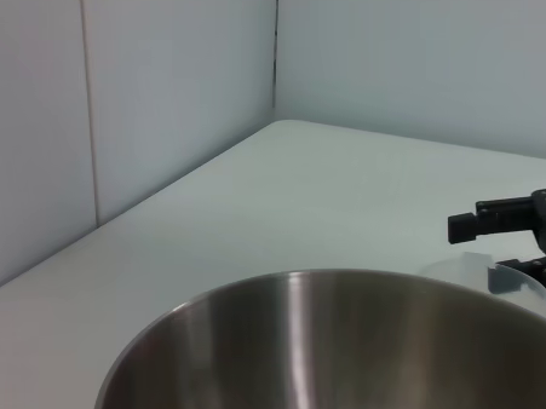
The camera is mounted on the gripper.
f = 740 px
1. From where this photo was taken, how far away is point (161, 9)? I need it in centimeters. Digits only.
66.7
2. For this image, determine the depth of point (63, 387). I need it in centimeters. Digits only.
43.5
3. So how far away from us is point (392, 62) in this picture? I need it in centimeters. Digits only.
88.3
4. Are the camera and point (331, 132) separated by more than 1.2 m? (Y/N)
N
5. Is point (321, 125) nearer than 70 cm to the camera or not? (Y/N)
N
